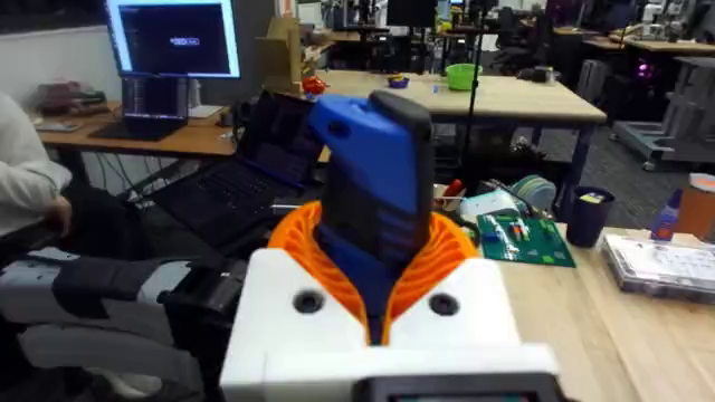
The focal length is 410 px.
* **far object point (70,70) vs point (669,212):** point (70,70)
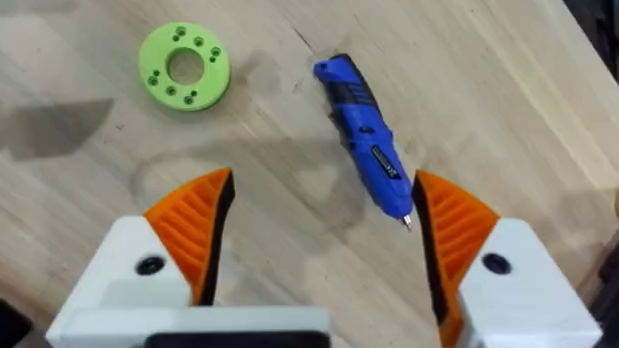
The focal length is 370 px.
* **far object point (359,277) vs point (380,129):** point (359,277)
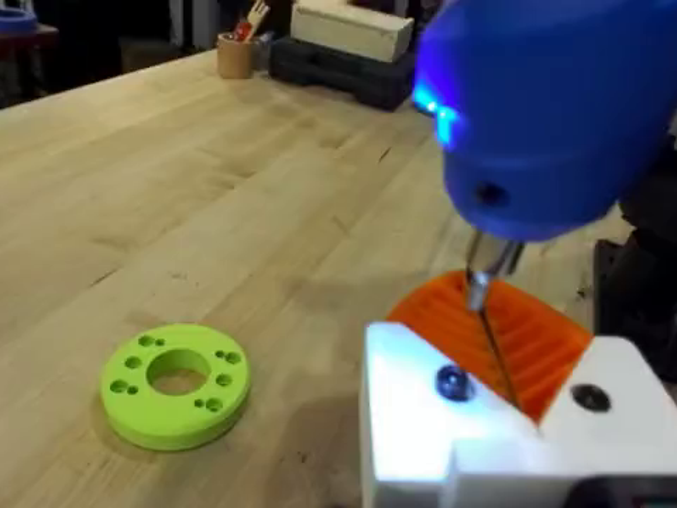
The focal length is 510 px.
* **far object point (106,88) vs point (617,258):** point (106,88)
